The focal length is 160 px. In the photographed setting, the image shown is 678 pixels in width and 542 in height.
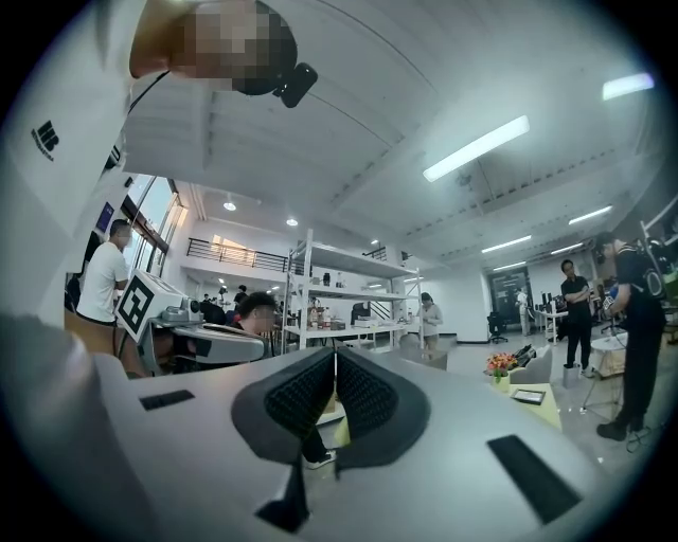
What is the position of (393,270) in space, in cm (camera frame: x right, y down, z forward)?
(90.4, 7.5, 245.8)

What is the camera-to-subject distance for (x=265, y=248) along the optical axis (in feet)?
24.661

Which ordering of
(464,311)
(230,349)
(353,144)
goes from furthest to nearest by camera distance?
1. (464,311)
2. (353,144)
3. (230,349)

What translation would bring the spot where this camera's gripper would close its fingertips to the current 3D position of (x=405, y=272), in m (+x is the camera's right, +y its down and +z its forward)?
(1.146, 0.061, 2.425)

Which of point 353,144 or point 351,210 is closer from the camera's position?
point 353,144

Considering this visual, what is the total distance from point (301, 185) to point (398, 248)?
2306 mm

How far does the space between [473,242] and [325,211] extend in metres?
4.198

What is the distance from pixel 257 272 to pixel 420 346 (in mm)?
7302

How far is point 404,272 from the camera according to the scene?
2541mm

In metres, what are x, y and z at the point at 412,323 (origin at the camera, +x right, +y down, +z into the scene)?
(1.209, 0.925, 2.322)

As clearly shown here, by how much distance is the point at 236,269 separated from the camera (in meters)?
6.781

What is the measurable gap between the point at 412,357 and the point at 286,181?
2.546m

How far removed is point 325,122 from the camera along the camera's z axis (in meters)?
1.316

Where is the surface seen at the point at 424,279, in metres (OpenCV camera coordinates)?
(3.746, 0.613, 6.309)

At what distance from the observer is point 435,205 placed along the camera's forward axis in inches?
98.73

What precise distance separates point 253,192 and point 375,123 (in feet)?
6.052

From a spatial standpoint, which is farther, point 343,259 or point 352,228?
point 352,228

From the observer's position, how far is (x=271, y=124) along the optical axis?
129.3cm

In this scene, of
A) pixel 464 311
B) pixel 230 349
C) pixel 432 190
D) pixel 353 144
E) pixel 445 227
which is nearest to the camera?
pixel 230 349

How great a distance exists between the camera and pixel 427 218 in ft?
9.572

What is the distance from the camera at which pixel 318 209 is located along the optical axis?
2.536m

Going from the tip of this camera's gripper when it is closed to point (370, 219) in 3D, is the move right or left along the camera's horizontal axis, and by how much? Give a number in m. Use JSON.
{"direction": "right", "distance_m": 0.681}

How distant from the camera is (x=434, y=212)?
2.677 m

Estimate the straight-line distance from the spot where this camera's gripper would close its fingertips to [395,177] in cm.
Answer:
245.9

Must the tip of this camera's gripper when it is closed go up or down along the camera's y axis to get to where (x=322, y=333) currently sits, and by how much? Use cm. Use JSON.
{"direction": "down", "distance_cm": 58.3}

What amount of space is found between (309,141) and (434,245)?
160.81 inches
